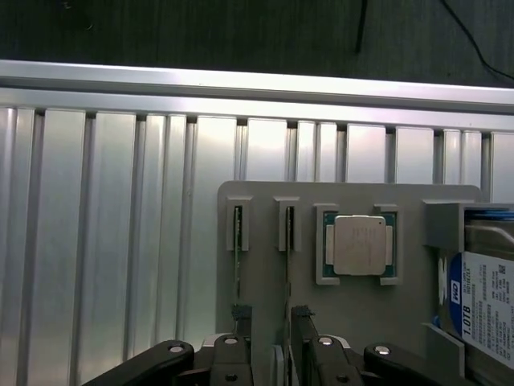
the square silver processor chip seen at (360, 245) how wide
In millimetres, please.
about 38 mm
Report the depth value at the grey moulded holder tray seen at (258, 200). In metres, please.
about 0.242 m
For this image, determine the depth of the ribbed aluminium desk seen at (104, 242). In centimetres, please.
about 24.3 cm
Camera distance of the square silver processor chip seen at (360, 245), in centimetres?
about 22.8 cm
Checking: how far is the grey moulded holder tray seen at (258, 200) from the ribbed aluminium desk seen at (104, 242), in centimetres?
about 12.3 cm
